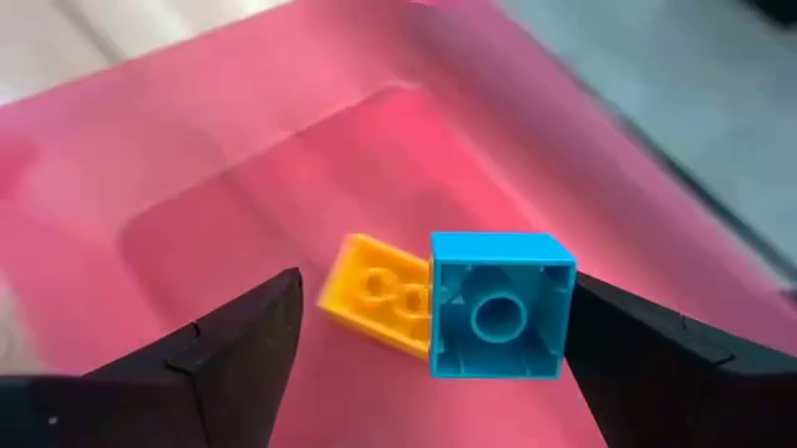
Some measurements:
Excluding the object nearer the left edge of the view, which one remains, the teal brick at (502, 303) or the yellow brick at (377, 295)? -> The teal brick.
If things can only be pushed rightward in the camera's view, which of the teal brick at (502, 303) or the yellow brick at (377, 295) should be pushed to widen the gap between them? -> The teal brick.
For which would a laser rangefinder at the camera measure a longer light flight time: the teal brick at (502, 303) or the yellow brick at (377, 295)? -> The yellow brick.
